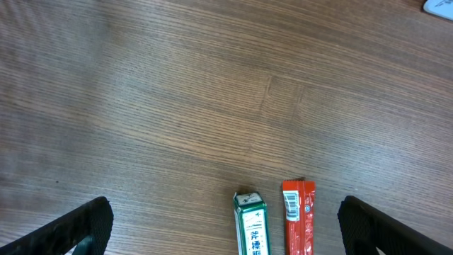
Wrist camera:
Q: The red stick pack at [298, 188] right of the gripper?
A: yes
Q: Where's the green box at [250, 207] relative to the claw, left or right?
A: right
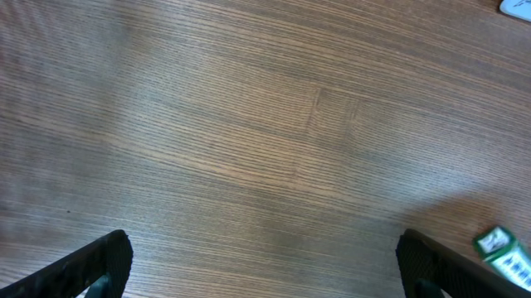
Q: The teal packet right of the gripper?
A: yes
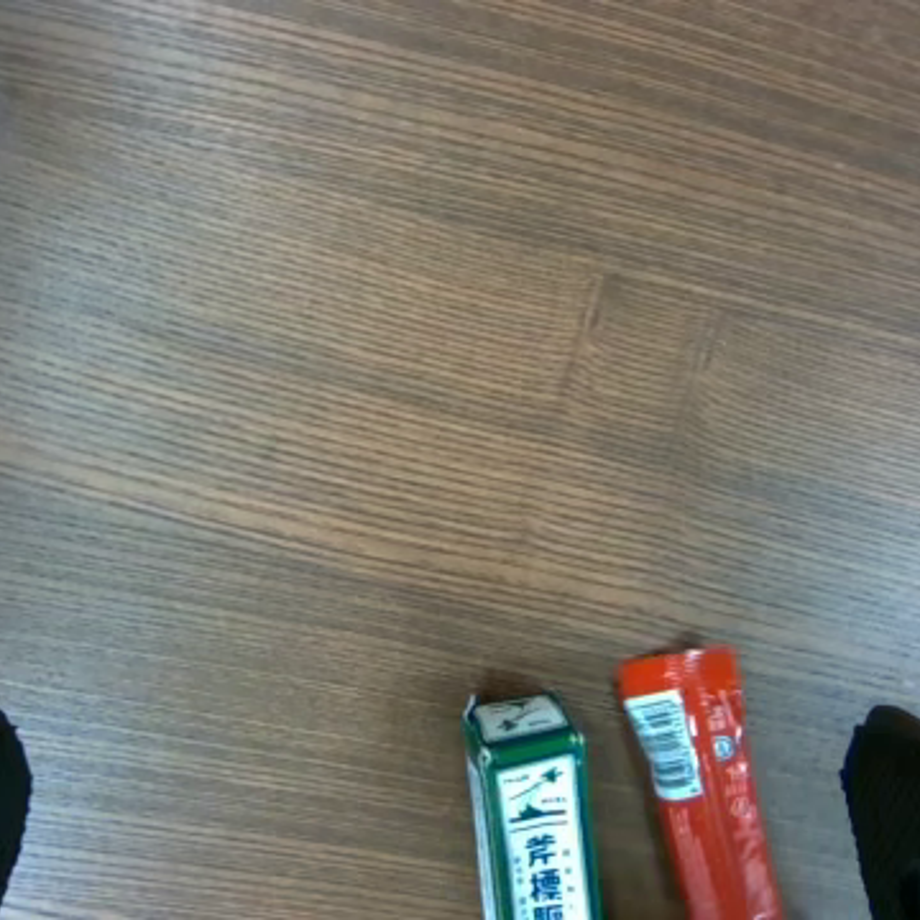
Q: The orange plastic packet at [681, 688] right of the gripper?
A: yes
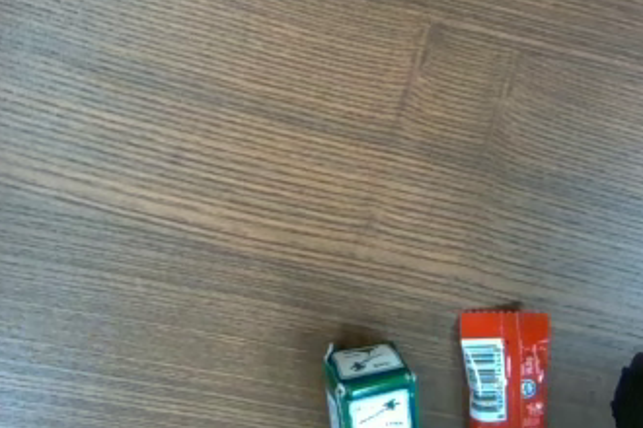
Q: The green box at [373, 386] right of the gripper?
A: yes
